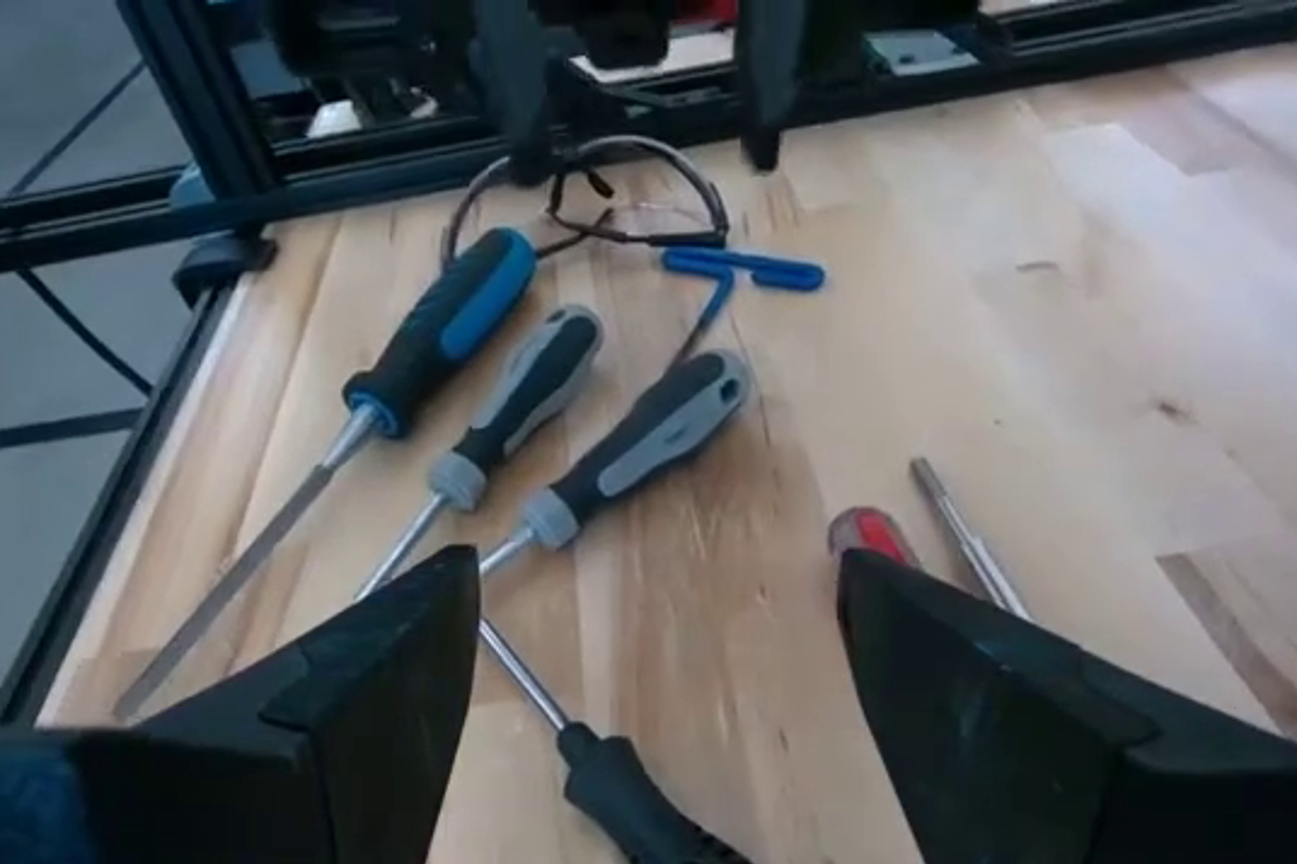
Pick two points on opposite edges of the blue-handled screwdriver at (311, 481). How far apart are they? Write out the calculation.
Actual size ≈ 24.6 cm
Edges: (115, 705), (523, 240)
Size in the image = √((523 - 115)² + (705 - 240)²) = 619 px
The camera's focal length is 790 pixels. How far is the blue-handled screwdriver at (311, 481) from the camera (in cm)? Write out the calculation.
Depth = focal length × actual size / size in the image = 790 × 24.6 / 619 = 31.4 cm
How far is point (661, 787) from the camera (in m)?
0.21
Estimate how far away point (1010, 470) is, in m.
0.27
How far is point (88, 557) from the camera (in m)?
0.31
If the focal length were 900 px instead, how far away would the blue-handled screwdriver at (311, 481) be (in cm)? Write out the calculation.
Depth = focal length × actual size / size in the image = 900 × 24.6 / 619 = 35.8 cm
